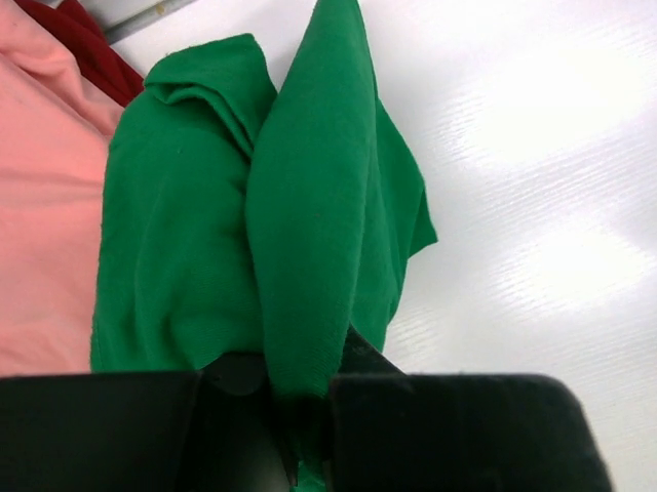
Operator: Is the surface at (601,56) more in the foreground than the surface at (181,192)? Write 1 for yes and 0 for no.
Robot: 0
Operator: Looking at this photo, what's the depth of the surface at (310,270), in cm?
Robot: 9.6 centimetres
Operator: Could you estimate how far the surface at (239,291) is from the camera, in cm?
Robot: 10.5 centimetres
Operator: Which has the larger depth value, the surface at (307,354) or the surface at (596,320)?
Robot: the surface at (596,320)
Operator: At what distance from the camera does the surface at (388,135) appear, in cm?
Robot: 24.2 centimetres
